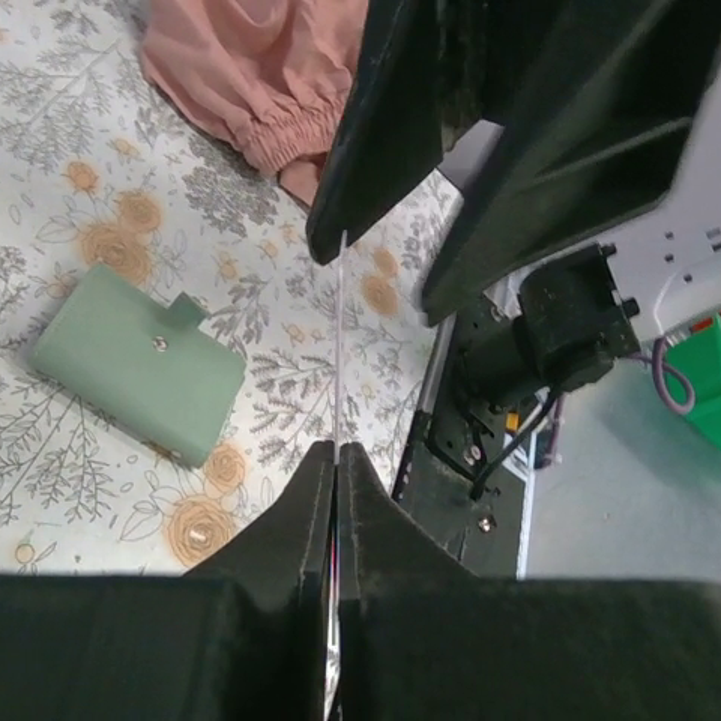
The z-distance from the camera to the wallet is 341 millimetres.
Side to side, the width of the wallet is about 104 millimetres.
